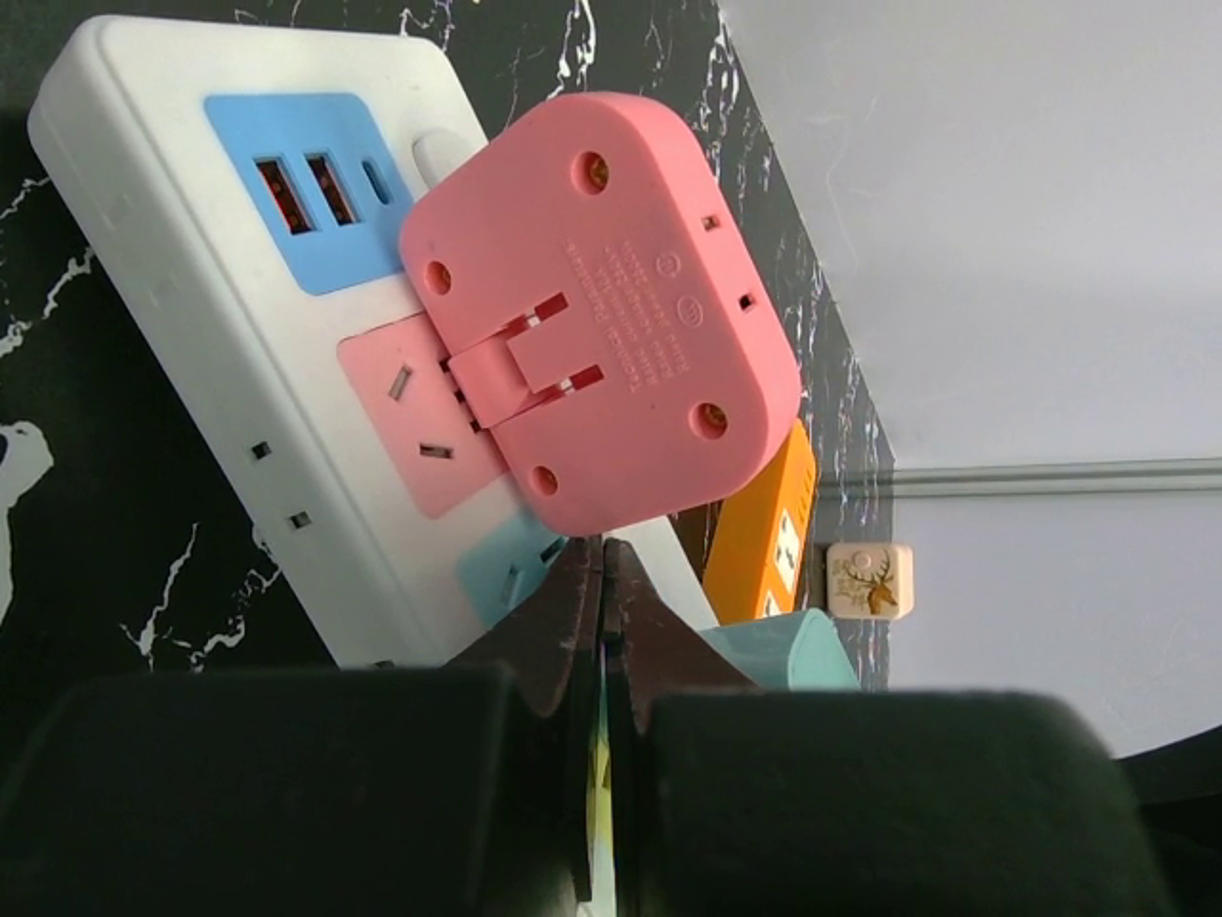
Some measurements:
If the camera faces along -z, as in OpenGL, which would have the smaller z coordinate, the beige cube at (867, 574) or the orange power strip?
Answer: the beige cube
If air were blown at the beige cube at (867, 574) from the photo's middle outward, which way would the beige cube at (867, 574) be pushed, right or left?
Answer: right
